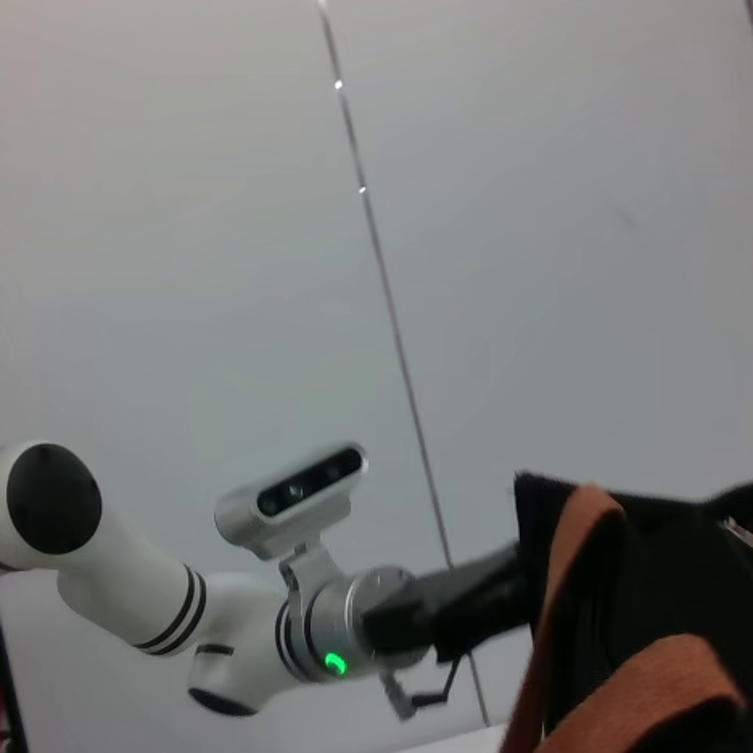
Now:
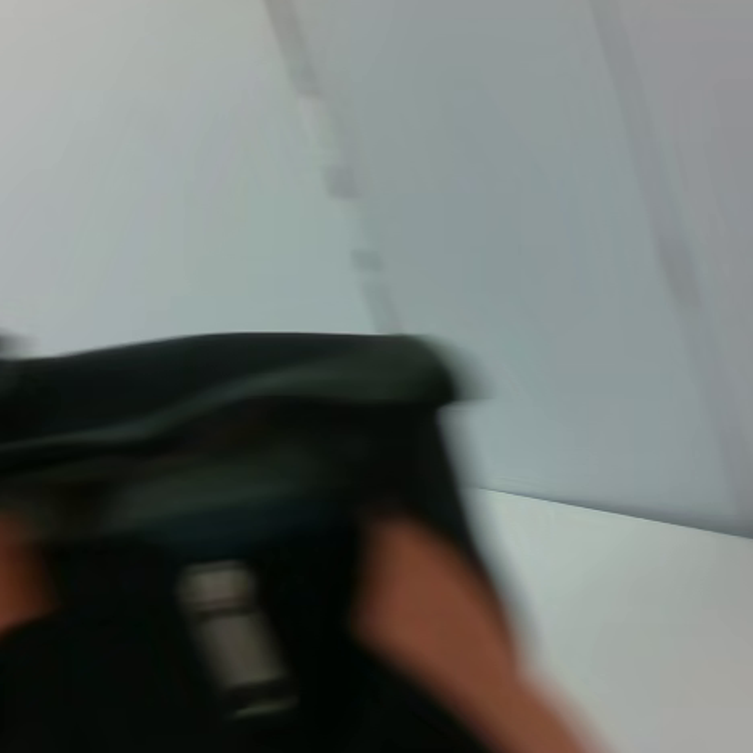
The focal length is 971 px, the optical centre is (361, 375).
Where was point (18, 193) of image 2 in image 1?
[472, 281]
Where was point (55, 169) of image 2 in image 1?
[507, 259]
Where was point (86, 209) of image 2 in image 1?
[531, 297]
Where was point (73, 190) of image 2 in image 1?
[521, 279]
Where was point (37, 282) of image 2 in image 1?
[481, 363]
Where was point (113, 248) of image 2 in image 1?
[553, 334]
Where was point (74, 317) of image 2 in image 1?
[511, 398]
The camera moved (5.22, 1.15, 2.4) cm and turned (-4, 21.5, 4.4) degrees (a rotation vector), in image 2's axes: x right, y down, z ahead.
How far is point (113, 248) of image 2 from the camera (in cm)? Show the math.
Match in image 1: (553, 334)
Lens distortion: small
With the camera's turn undone = (553, 334) rotated by (4, -21.5, -4.4) degrees = (178, 265)
Disparity in x = 178 - 113 = 65 px
Pixels from centre = 178 - 361 = -183 px
Depth = (focal length * move right - pixels from centre * move ahead) / disparity = (971 * 5.22 - (-183) * 2.4) / 65 = (5068.62 - (-439.2)) / 65 = 5507.82 / 65 = 84.7 cm
